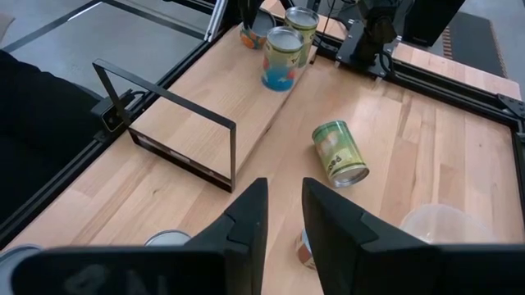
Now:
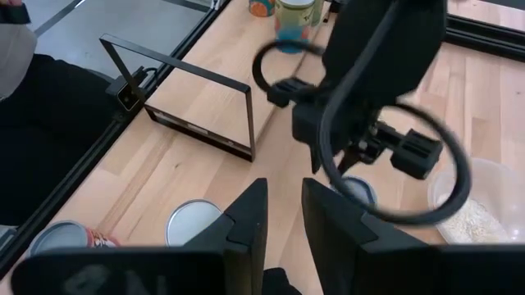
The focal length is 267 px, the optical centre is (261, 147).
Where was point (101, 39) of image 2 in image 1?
[94, 64]
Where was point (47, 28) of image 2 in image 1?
[34, 37]
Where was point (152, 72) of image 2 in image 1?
[140, 95]
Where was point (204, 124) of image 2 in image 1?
[187, 152]
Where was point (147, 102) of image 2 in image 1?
[131, 126]
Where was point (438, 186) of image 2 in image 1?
[408, 228]
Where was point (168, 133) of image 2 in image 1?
[149, 157]
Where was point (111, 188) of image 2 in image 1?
[83, 210]
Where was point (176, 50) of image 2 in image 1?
[164, 78]
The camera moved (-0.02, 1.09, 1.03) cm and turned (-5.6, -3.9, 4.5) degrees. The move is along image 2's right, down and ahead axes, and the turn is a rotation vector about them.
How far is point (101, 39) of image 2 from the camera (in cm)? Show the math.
Match in image 1: (94, 64)
Lens distortion: small
With the camera's turn undone = (94, 64) rotated by (5.6, 3.9, -4.5) degrees = (106, 51)
Parallax in y = 51 − 39 = 12 px
Pixels from centre = 51 − 147 = -96 px
Depth = (focal length × move down − pixels from centre × move ahead) / parallax = (267 × 1.09 − (-96) × 1.03) / 12 = (291.03 − (-98.88)) / 12 = 389.91 / 12 = 32.5 cm
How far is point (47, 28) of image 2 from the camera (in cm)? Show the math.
Match in image 1: (34, 37)
Lens distortion: small
With the camera's turn undone = (34, 37) rotated by (5.6, 3.9, -4.5) degrees = (47, 30)
Parallax in y = 30 − 28 = 2 px, too small to triangulate
Depth ≈ 180.0 cm
